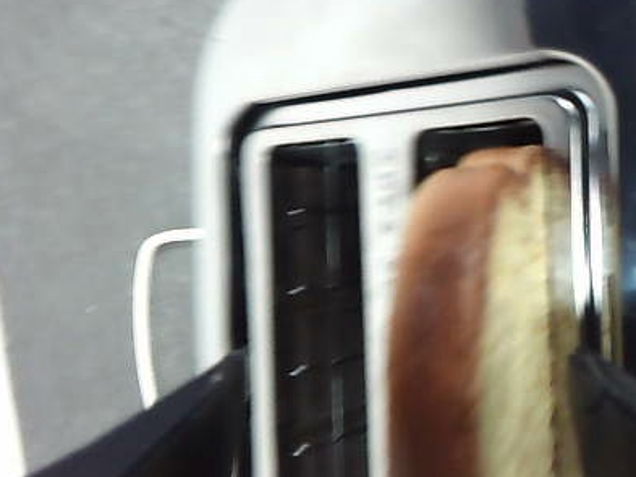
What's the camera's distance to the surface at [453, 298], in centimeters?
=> Looks like 15.0 centimeters.
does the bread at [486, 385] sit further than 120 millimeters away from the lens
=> yep
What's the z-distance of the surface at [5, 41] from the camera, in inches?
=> That's 25.8 inches.
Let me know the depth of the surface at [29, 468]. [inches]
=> 26.1 inches, roughly.
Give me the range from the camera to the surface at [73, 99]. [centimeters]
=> I'd say 59.6 centimeters.
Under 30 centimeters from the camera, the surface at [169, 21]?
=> nope
